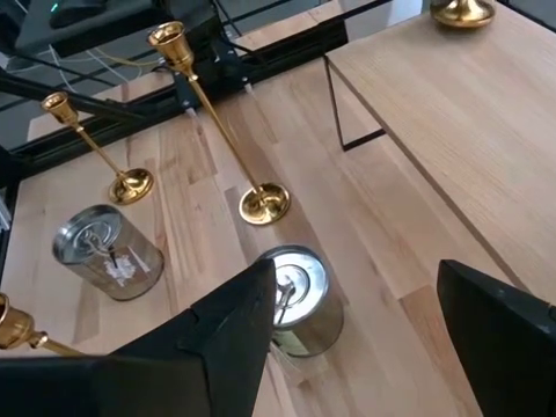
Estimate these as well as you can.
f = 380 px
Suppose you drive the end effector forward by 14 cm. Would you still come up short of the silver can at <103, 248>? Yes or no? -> Yes.
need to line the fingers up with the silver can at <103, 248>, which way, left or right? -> Left.
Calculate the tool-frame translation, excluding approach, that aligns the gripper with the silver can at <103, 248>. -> 24.1 cm to the left / 11.4 cm down.
